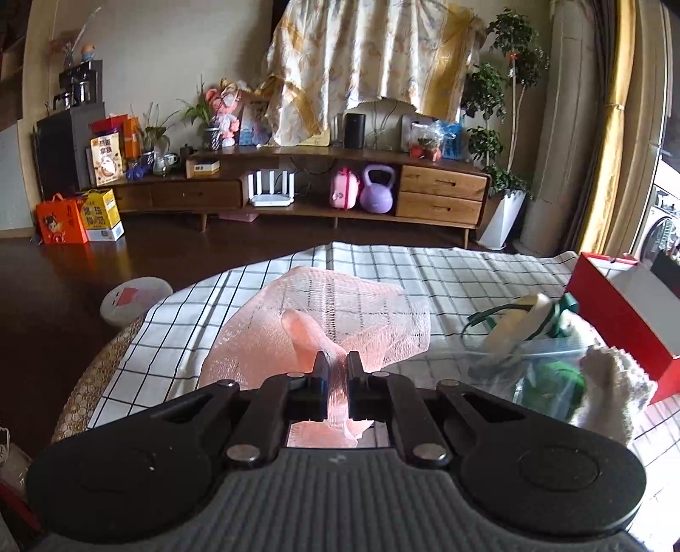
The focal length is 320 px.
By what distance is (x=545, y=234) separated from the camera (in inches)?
63.98

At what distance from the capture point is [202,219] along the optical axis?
1.686 m

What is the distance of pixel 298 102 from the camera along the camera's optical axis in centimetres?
151.9

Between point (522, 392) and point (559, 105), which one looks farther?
point (559, 105)

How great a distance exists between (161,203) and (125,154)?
20.96 inches

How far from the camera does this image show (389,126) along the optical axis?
5.608 feet

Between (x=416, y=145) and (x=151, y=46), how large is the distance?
180.2 centimetres

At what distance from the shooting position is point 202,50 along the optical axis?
1395mm

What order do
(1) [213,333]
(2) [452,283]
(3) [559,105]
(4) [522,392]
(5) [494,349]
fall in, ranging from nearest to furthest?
(4) [522,392]
(5) [494,349]
(1) [213,333]
(2) [452,283]
(3) [559,105]

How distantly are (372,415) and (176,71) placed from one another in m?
2.153

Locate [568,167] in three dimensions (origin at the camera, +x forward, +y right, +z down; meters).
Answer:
(1.365, 1.312, -0.655)

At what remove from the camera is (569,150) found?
131.9 centimetres

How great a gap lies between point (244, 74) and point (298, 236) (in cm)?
102.7

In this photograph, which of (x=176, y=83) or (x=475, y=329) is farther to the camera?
(x=176, y=83)

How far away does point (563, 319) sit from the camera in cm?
26.7

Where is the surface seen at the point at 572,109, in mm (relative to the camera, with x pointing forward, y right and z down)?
(1196, 1302, -958)

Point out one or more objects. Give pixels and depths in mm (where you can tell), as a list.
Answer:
- wooden TV cabinet (298, 187): 1848 mm
- pink mesh bath puff (323, 323)

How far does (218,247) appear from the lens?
1.582m
